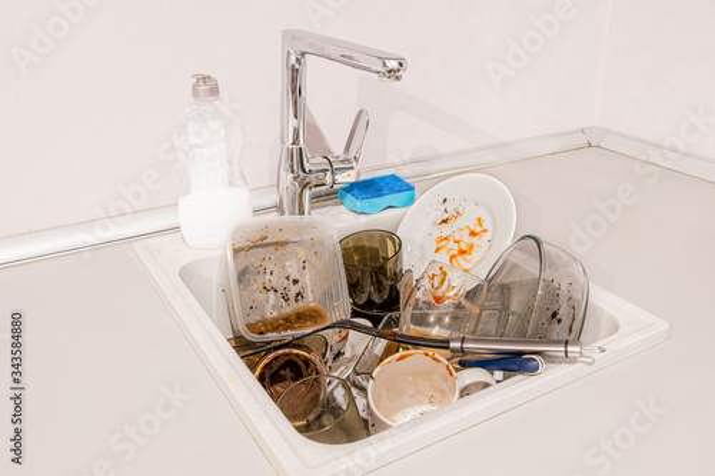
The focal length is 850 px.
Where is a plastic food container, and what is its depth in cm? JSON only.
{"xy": [285, 278], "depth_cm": 94.0}
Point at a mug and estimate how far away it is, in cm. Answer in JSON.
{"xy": [416, 386], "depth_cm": 84.2}
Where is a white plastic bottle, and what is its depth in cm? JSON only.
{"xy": [210, 169], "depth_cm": 95.9}
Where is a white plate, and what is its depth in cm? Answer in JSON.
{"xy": [459, 225], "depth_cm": 105.9}
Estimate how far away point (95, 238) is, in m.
0.992
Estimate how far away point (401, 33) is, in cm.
110.7
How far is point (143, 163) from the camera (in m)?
0.997
